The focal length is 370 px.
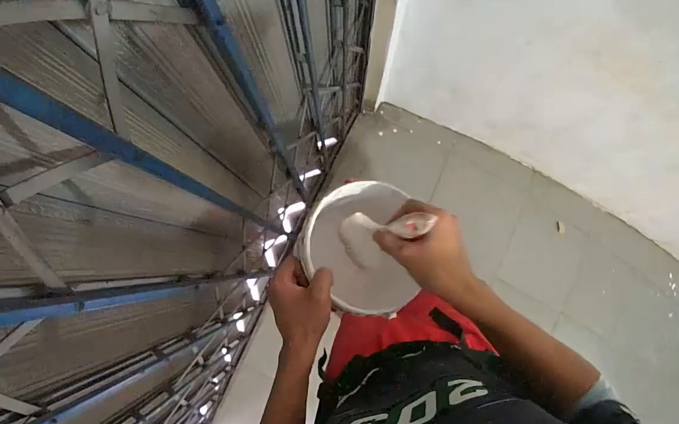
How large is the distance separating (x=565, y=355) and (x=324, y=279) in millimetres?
297

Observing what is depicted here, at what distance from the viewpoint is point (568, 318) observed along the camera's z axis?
1.36 m

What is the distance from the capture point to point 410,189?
142.8 centimetres

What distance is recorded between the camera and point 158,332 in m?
0.62

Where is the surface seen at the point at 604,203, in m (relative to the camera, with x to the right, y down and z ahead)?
(1.167, -0.067, 1.312)

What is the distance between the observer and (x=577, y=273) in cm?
139.1

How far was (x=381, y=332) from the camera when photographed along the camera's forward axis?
62.6cm

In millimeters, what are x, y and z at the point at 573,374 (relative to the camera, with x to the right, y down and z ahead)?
(262, 172, 316)

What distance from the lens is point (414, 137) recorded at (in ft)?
4.81

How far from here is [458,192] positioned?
1450 millimetres

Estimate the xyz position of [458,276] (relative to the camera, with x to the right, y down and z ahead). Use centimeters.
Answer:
(12.7, 6.7, 37.3)

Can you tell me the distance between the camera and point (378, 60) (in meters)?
1.09

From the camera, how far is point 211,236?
0.70m
